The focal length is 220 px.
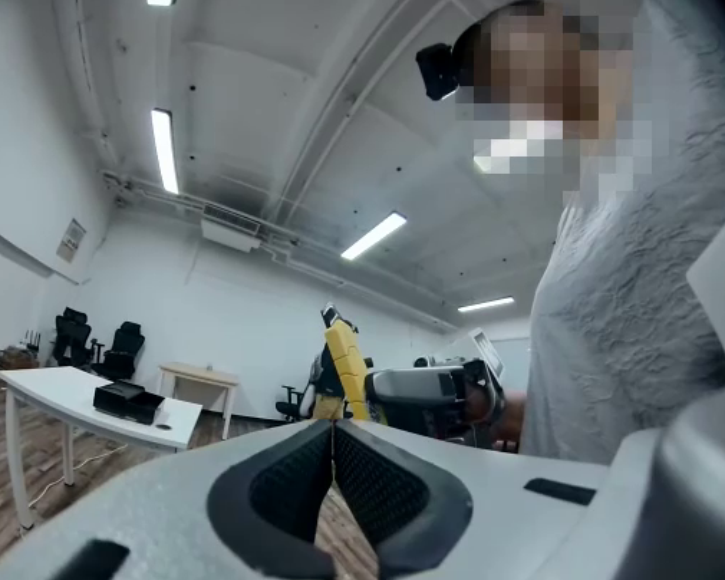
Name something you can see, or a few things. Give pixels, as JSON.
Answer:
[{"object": "black box", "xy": [129, 402]}]

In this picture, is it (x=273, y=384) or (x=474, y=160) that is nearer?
(x=474, y=160)

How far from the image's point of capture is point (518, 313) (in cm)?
459.4

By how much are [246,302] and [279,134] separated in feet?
8.510

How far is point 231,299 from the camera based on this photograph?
323.5 cm

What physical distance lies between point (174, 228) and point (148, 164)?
1221 millimetres

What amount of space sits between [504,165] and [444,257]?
2207 millimetres

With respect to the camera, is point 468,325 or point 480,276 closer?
point 480,276

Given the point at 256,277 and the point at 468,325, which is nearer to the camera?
the point at 256,277

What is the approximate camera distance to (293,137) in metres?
2.145

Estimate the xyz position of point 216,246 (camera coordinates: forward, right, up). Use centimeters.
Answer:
(327.3, -252.8, 82.8)

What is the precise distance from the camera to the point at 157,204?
2.761 metres

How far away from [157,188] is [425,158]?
12.651ft

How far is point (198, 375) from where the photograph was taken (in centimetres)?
197.4

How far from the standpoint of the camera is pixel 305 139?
218.4 centimetres

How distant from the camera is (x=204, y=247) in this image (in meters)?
3.150

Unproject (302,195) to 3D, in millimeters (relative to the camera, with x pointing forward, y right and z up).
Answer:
(2922, -825, 1362)

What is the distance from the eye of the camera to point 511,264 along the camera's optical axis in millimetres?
4139
